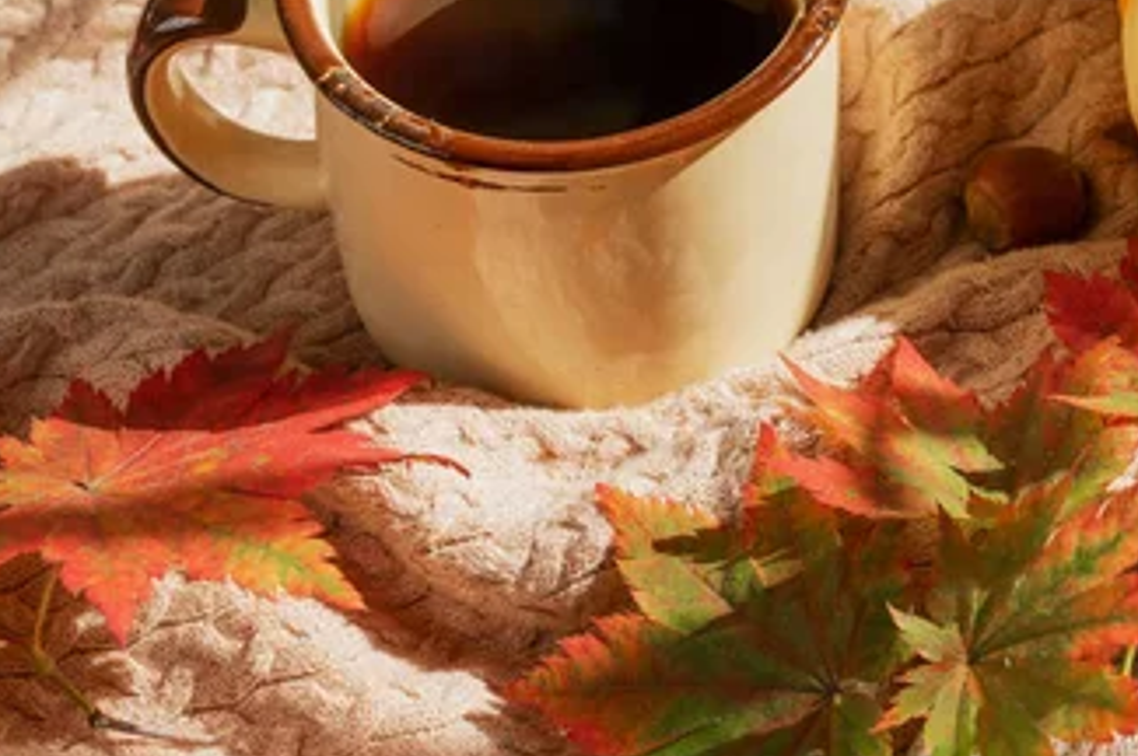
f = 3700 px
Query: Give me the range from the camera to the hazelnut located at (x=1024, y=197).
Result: 58.7 centimeters
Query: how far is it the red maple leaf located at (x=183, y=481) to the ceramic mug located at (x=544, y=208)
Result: 6.5 centimeters
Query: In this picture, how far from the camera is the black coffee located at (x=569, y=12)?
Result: 57.5 centimeters
